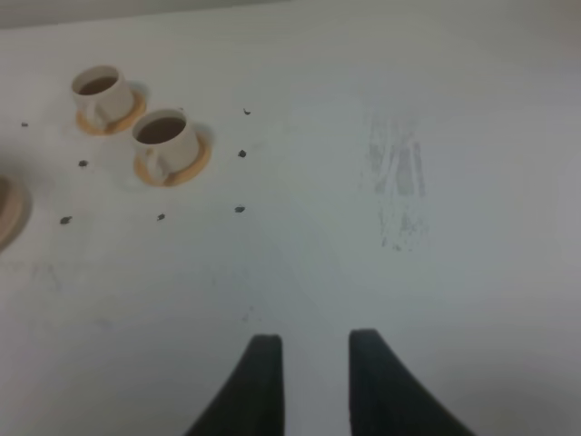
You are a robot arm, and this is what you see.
In this wrist-cam shot, is the handle @ (156,170) right of the fingers? Write 1 for yes and 0 for no.
0
I need the approach-axis distance from the fingertips to the handle @ (156,170). No need to be exact.
38 centimetres
